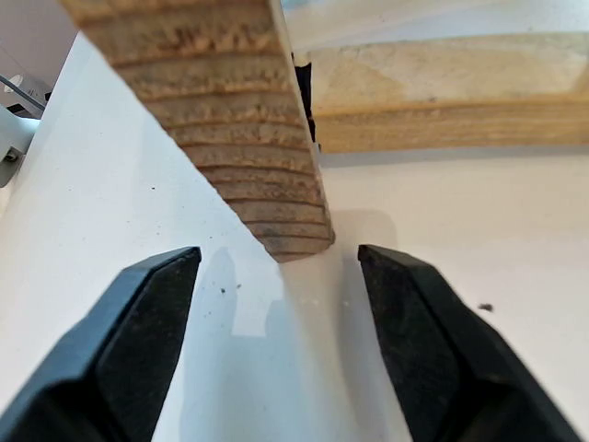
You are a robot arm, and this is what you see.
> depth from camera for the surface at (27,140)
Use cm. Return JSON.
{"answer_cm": 19.0}
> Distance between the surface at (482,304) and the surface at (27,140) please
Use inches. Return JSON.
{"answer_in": 10.9}
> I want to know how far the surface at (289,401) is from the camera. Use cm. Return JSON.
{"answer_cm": 8.9}
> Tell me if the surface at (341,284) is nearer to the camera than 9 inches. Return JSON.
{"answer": true}
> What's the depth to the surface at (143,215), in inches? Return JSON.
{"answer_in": 5.5}
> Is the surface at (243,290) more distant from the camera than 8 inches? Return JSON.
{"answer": false}
